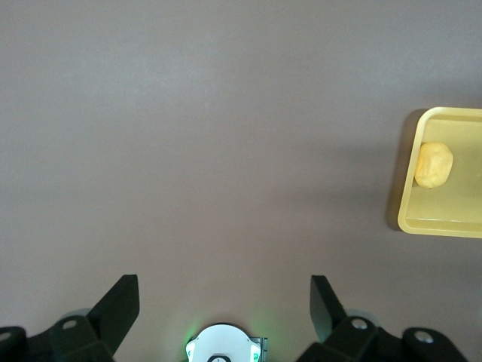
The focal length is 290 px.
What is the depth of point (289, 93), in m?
0.58
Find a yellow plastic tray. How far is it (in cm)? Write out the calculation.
Position in the image: (447, 210)
Opposite edges: (440, 107), (440, 234)
Size in pixels = 234 - 107 = 127 px
Physical size ≈ 27.0 cm
Distance from the camera = focal length × physical size / size in pixels = 290 × 27.0 / 127 = 61.7 cm
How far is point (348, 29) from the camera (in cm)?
54.9
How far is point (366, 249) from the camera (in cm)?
66.1
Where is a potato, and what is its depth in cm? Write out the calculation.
Position in the image: (435, 157)
Opposite edges: (429, 187), (439, 143)
Size in pixels = √((439 - 429)² + (187 - 143)²) = 45 px
Physical size ≈ 9.0 cm
Distance from the camera = focal length × physical size / size in pixels = 290 × 9.0 / 45 = 58.0 cm
